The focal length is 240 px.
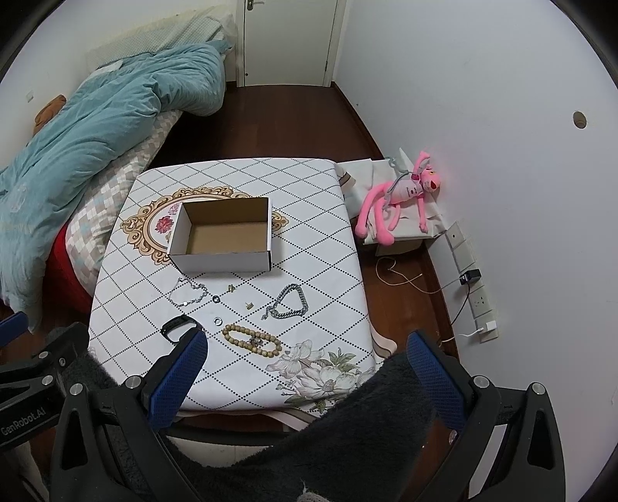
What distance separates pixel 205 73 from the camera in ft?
3.089

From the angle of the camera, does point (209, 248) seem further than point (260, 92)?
No

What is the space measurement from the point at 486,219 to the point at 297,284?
2.095ft

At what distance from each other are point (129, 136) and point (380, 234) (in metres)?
0.885

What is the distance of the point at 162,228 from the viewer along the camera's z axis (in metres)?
0.459

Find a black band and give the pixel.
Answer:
(175, 324)

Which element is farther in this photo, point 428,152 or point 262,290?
point 428,152

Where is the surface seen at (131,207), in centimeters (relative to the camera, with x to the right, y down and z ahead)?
(-45.0, -14.0, 47.7)

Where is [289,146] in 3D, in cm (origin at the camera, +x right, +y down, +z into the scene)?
(-11.0, -71.5, 135.1)

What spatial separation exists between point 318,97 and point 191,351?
7.652 ft

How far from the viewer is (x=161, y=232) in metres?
0.454

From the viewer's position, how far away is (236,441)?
0.308m

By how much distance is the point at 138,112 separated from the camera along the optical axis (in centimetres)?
49.2

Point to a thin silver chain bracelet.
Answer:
(188, 295)

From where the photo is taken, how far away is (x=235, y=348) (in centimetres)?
36.4

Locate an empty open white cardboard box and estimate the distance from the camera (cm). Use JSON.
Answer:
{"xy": [222, 261], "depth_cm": 38.9}

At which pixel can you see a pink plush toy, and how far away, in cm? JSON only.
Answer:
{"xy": [398, 197], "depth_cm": 87.8}

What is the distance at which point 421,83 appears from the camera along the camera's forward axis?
0.739 meters

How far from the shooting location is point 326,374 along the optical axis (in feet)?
1.176

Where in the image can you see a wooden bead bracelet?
[251,340]

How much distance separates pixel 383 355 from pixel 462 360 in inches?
23.28

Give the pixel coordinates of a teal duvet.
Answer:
(85, 135)

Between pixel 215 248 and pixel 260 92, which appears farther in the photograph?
pixel 260 92
